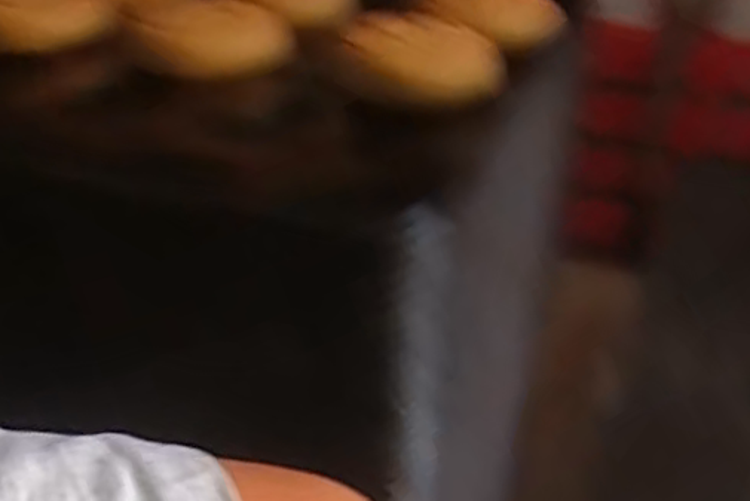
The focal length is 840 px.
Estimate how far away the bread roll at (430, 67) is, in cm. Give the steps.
Endpoints: (339, 42), (504, 83)
Physical span ≈ 10.2 cm
Span in the image = √((504 − 339)² + (83 − 42)²) = 170 px
Distance = focal length × physical span ÷ span in the image = 840 × 10.2 ÷ 170 = 50.4 cm
